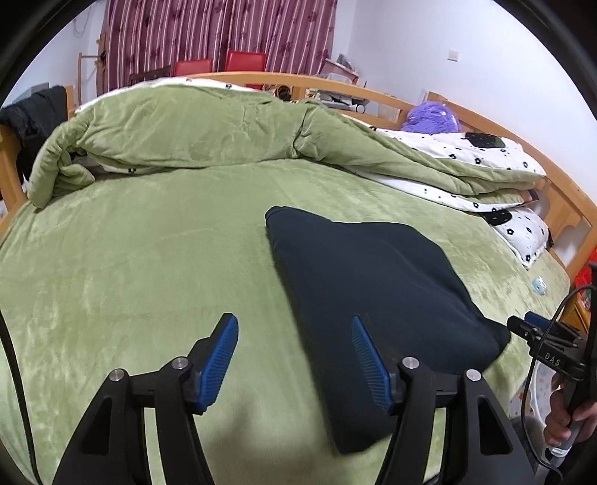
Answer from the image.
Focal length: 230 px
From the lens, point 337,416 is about 169 millimetres away.
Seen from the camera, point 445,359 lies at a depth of 181 millimetres.
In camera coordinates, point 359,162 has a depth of 587 millimetres.
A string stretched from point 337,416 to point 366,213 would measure 409 millimetres.
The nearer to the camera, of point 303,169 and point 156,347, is point 156,347.
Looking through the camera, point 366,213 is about 477 millimetres away.
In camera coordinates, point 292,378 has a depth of 223 millimetres.
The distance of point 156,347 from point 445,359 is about 320 millimetres.
